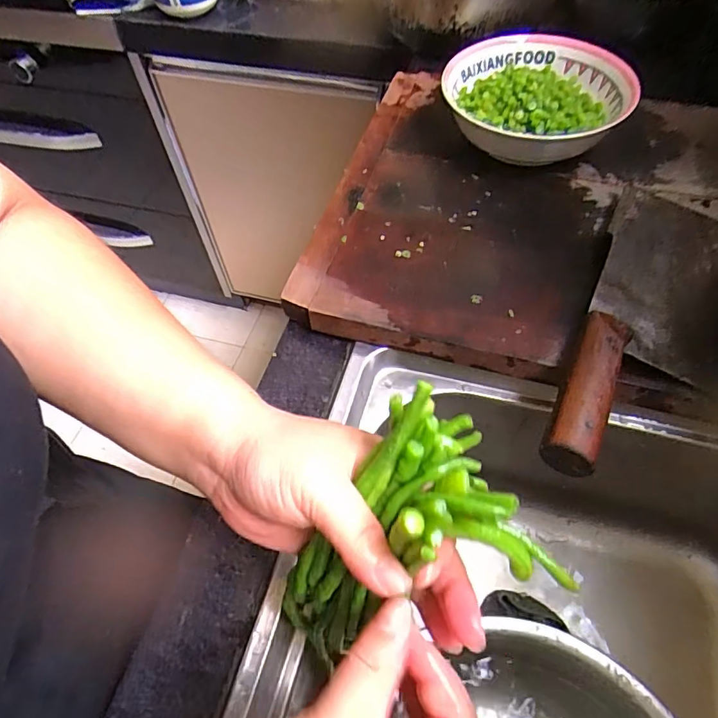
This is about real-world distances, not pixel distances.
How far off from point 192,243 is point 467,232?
3.188ft

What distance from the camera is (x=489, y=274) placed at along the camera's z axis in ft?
1.408

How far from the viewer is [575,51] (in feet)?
1.739

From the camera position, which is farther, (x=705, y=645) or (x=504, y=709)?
(x=705, y=645)

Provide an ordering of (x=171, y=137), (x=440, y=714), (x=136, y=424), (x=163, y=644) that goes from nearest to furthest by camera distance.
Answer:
(x=440, y=714), (x=136, y=424), (x=163, y=644), (x=171, y=137)

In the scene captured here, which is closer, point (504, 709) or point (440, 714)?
point (440, 714)

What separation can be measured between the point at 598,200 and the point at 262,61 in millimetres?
560

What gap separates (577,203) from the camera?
0.476m

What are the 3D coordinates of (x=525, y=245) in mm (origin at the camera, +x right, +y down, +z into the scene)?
(148, -101, 451)

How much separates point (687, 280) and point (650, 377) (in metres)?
0.106

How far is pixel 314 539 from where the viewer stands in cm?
24.4

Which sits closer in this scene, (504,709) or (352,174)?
(504,709)

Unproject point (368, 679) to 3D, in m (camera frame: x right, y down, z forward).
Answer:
(0.004, 0.118, 0.187)

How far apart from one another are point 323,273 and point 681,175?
36.5 centimetres

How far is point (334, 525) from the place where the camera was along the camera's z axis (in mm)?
200

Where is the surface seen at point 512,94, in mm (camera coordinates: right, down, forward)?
(145, -250, 479)

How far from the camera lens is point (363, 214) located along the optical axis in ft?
1.582

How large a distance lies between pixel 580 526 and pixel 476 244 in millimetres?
299

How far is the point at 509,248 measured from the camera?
1.474 ft

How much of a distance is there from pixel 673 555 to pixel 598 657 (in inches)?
6.44

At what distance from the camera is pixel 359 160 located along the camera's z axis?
52.3cm

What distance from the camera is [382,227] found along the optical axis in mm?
471

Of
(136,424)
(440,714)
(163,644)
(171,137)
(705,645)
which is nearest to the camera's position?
(440,714)
